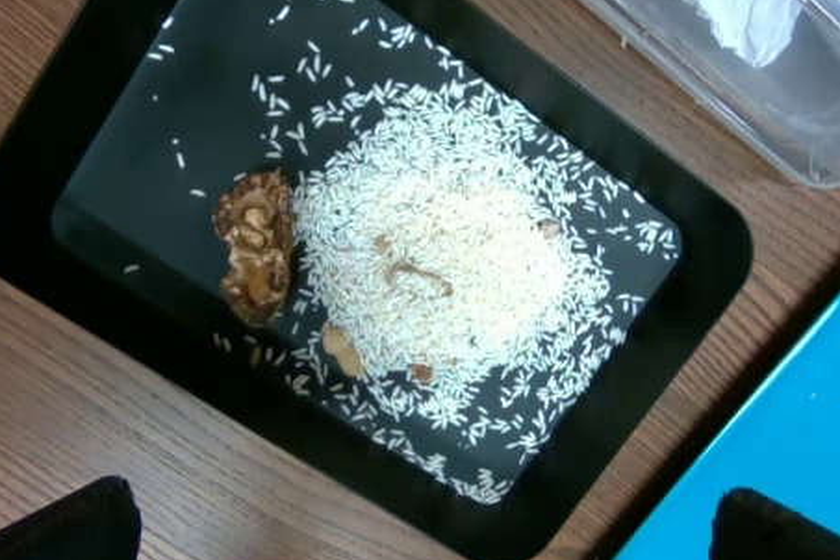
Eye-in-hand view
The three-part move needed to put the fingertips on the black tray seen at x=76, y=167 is 15.0 centimeters to the left, 1.0 centimeters up and 18.3 centimeters forward.
